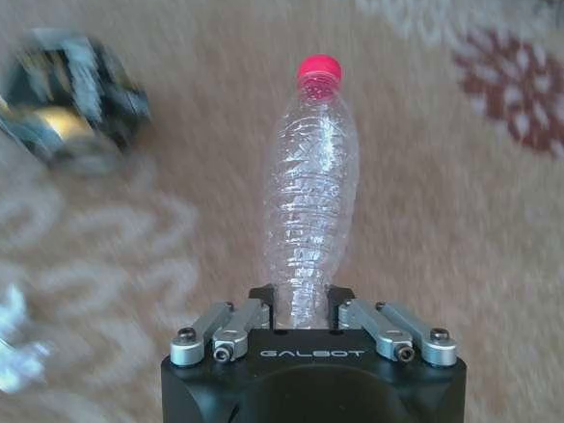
Prompt: how far past the surface at (26, 372) is the surface at (31, 190), depth-wise
In cm, please. Roughly is fine. Digits only.
Response: 6

Prompt: How far is the surface at (505, 409) located from the surface at (150, 178) (cm)? Roughly is fine. Digits only.
Response: 31

Prompt: What is the depth value of the surface at (150, 178) (cm)? Roughly is fine. Digits only.
Response: 29

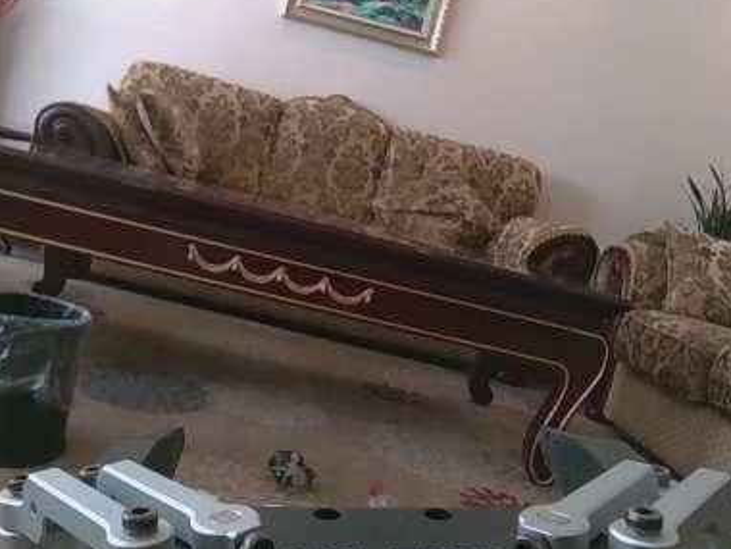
Prompt: How far is the surface at (302, 284) located from the surface at (681, 183) (cm)? Roughly is fine. Digits only.
Response: 278

Prompt: What is the depth value of the surface at (6, 422) (cm)? Roughly is fine. Digits only.
Response: 125

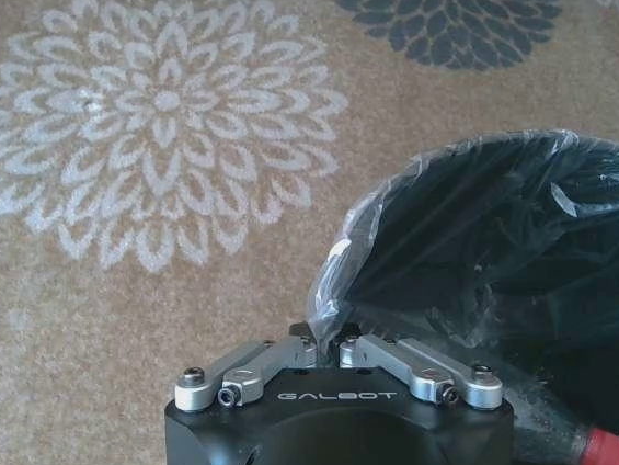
Prompt: How far is the surface at (593, 278) located from the surface at (245, 408) (cm)? Roughly is fine. Digits only.
Response: 23

Prompt: What is the depth value of the surface at (294, 272) (cm)? Roughly is fine. Digits only.
Response: 47

